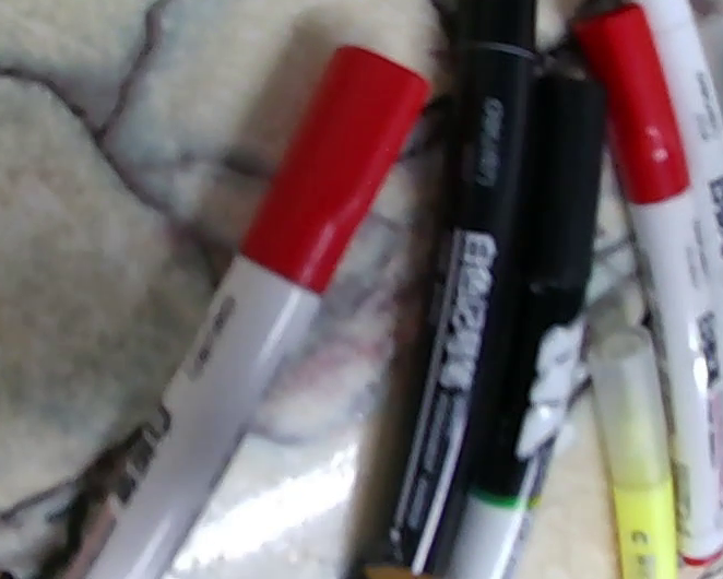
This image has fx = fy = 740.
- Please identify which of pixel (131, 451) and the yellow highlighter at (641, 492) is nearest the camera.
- Pixel (131, 451).
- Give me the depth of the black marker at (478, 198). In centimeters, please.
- 12 centimeters.
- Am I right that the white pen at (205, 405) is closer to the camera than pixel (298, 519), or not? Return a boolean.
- True
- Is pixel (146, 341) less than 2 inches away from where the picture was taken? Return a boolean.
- False
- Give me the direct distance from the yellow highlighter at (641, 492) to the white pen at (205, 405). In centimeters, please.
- 10 centimeters.
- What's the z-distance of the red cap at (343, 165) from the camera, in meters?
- 0.11 meters.
